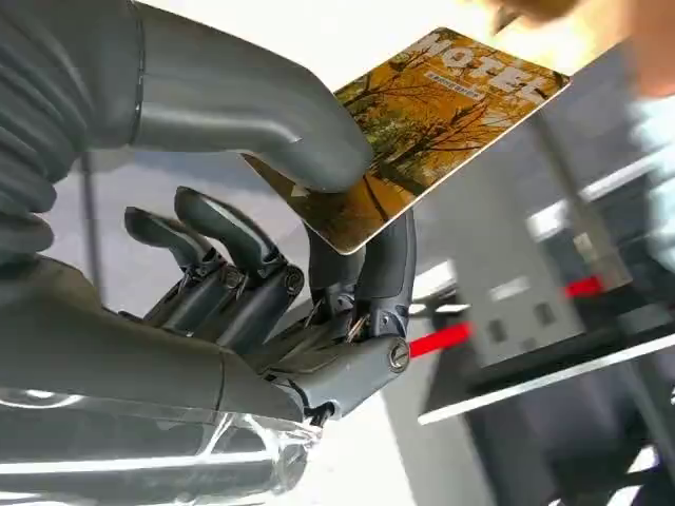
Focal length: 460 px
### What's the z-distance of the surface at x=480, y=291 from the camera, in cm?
98.8 centimetres

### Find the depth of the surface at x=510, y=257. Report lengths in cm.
97.6 centimetres

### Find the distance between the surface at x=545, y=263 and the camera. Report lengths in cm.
93.4 centimetres

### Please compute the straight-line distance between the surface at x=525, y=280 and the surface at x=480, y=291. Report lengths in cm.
9.8 centimetres

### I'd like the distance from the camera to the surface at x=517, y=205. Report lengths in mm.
1007 millimetres

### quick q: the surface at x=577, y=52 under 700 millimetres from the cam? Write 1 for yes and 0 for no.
1

